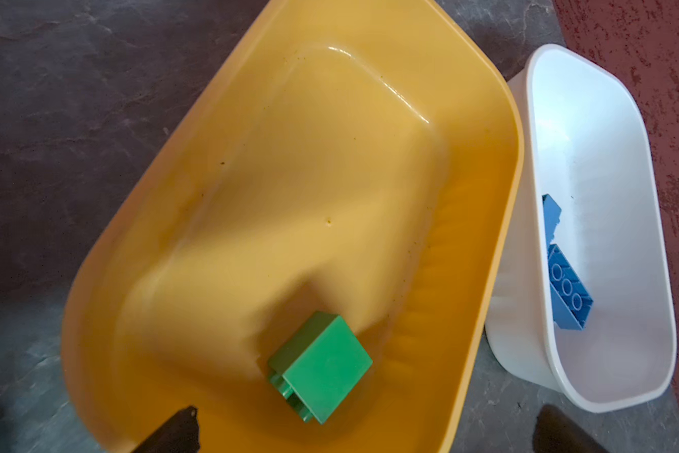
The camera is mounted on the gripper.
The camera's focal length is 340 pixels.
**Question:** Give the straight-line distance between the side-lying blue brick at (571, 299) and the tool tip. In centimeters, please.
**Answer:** Looks like 25.6 cm.

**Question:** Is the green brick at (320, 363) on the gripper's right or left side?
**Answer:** It's left for the green brick at (320, 363).

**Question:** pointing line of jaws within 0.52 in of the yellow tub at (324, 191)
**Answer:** No

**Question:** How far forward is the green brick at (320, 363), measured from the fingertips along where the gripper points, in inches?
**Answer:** Around 2.5 in forward.

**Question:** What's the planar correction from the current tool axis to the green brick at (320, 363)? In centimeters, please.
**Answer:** It's 2.1 cm left and 4.3 cm down in the gripper's frame.

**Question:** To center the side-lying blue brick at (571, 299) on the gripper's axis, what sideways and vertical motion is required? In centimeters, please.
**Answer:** Shift 17.3 cm right and 8.8 cm down.

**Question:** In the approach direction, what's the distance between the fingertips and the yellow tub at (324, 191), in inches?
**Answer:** About 5.7 in along the axis.

